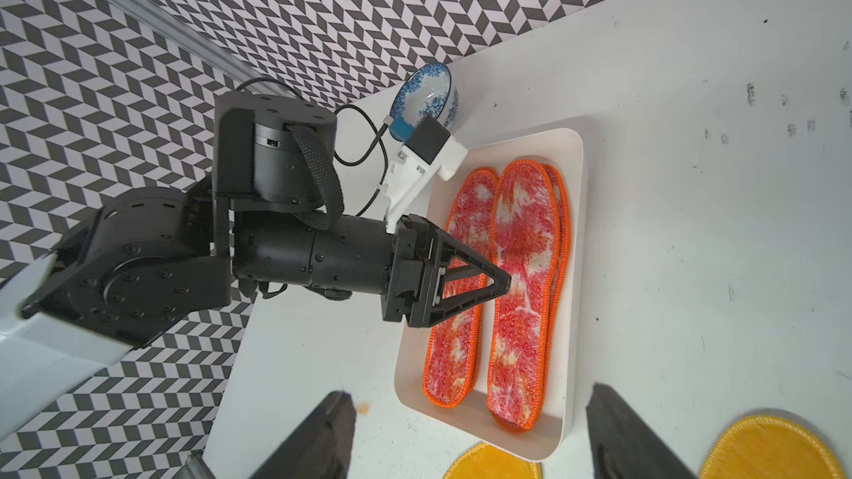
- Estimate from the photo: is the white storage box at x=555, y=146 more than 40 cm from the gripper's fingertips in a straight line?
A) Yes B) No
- B
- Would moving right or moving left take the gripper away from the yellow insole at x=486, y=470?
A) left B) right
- A
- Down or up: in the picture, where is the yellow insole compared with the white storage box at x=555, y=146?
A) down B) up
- A
